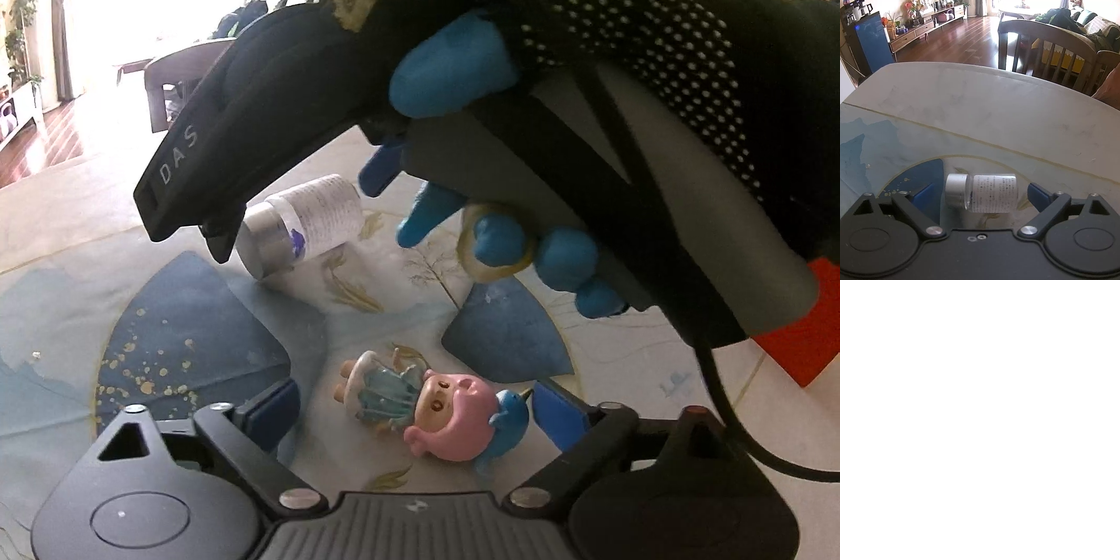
Of the table located at [985, 103] and the small bottle located at [983, 194], the one in front from the camera's view is the small bottle.
The distance separating the table located at [985, 103] and the small bottle located at [983, 194] is roughly 0.164 m.
In this photo, of the point at [883, 145] and the point at [910, 79], the more distant one is the point at [910, 79].
The distance between the lens and the point at [1056, 117] is 0.242 m.
The vector from the point at [883, 145] to the point at [1000, 138] has a length of 0.181 m.
The real-world distance between the point at [1083, 177] and the point at [962, 199] is approximately 0.163 m.
The nearer to the camera, of the point at [980, 40] and the point at [1000, 138], is the point at [1000, 138].
The point at [1056, 117] and the point at [980, 40] sit about 2.641 m from each other.
